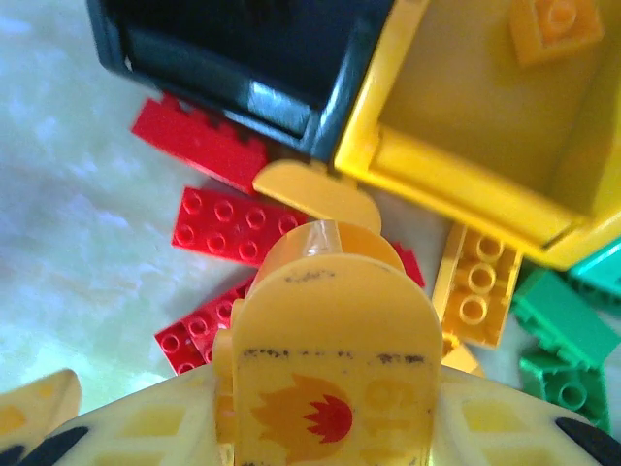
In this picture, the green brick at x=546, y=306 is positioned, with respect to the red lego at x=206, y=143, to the right.
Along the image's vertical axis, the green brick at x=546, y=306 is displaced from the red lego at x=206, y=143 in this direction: down.
